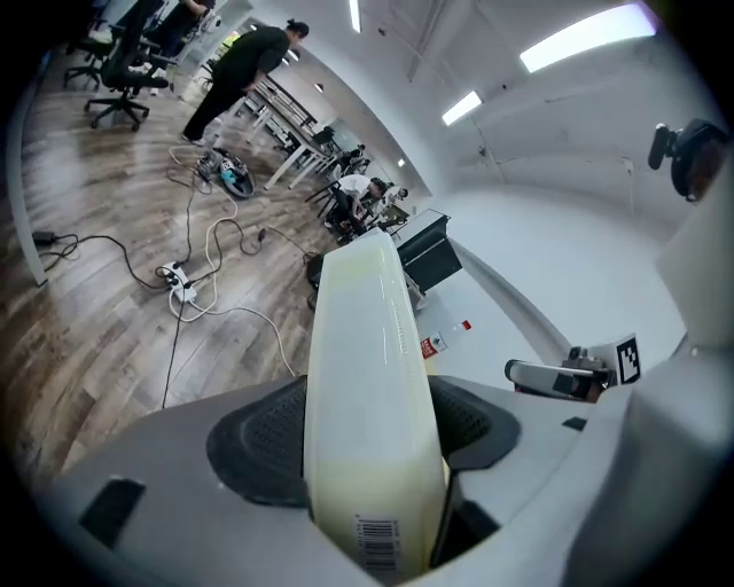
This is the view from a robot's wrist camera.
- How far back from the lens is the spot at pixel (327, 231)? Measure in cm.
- About 262 centimeters.
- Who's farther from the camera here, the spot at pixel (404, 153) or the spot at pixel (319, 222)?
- The spot at pixel (404, 153) is the more distant one.
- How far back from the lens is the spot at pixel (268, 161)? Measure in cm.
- 214 centimeters.
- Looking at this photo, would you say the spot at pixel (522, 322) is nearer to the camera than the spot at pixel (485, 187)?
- yes
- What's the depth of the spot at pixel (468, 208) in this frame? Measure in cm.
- Approximately 258 centimeters.
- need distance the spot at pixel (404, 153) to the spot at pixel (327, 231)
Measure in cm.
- Around 285 centimeters.
